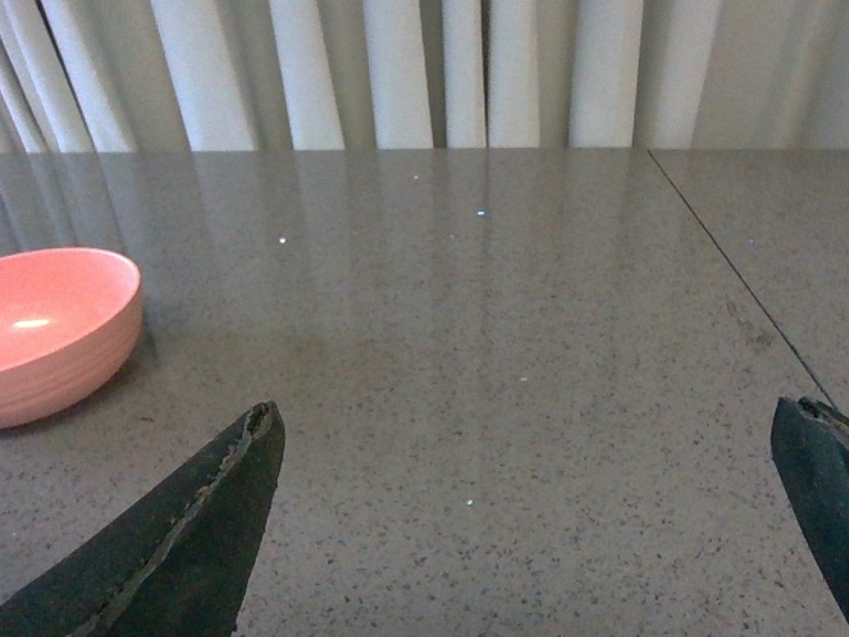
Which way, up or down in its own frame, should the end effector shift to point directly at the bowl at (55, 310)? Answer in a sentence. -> In the tool frame, the vertical direction toward the bowl at (55, 310) is down.
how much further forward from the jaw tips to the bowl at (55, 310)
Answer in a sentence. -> The approach-axis offset between the TCP and the bowl at (55, 310) is 24.5 centimetres.
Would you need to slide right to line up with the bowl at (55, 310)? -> no
